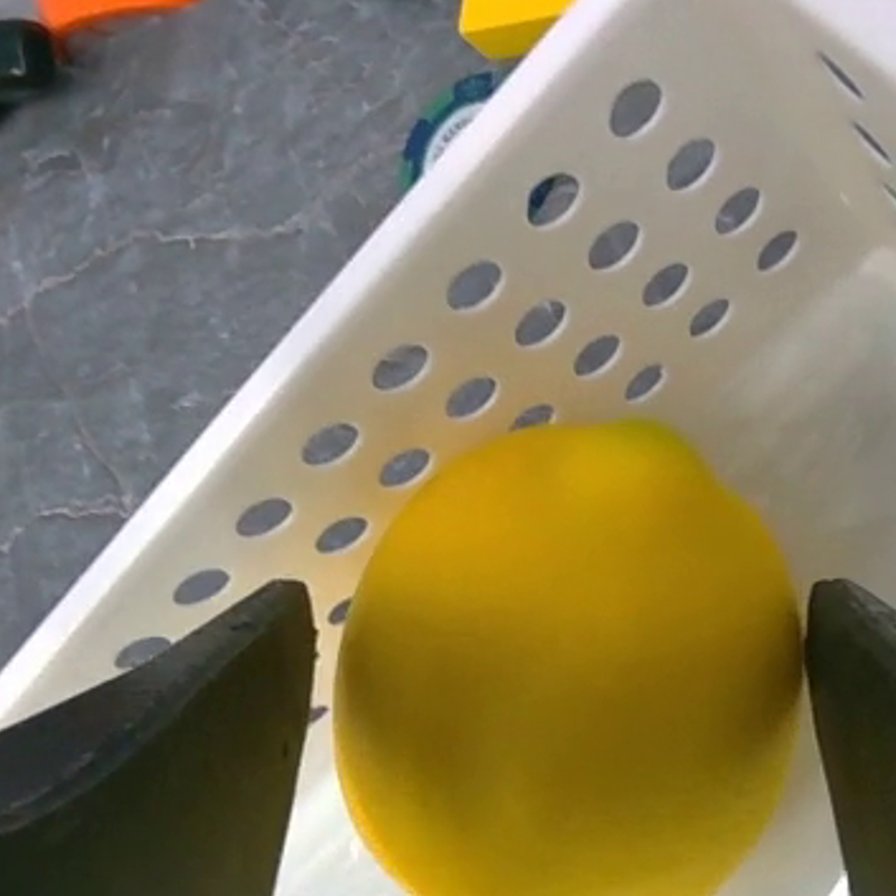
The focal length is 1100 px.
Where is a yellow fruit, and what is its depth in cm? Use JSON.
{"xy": [564, 717], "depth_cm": 13.0}
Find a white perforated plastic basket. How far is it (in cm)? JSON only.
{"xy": [894, 349], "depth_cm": 18.1}
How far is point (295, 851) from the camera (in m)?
0.225
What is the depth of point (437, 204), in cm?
12.9
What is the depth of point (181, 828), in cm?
9.9
